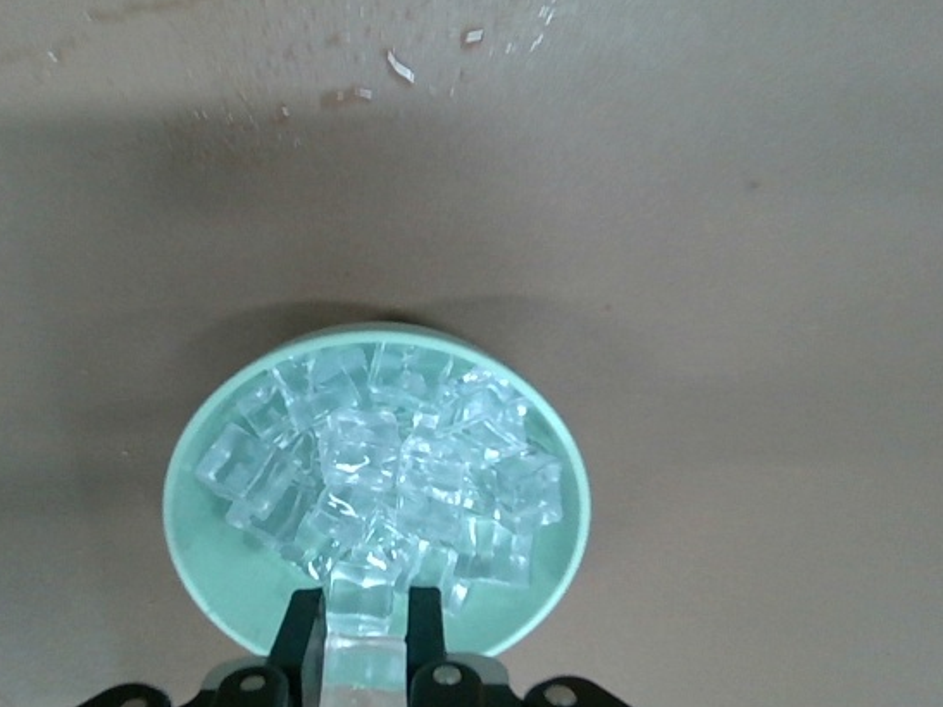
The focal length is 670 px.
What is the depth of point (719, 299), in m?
0.239
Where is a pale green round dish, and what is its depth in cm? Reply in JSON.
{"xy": [242, 585], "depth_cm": 23.2}
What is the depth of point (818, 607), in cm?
29.7
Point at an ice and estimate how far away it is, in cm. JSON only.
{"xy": [361, 440], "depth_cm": 22.4}
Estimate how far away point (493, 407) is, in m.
0.210
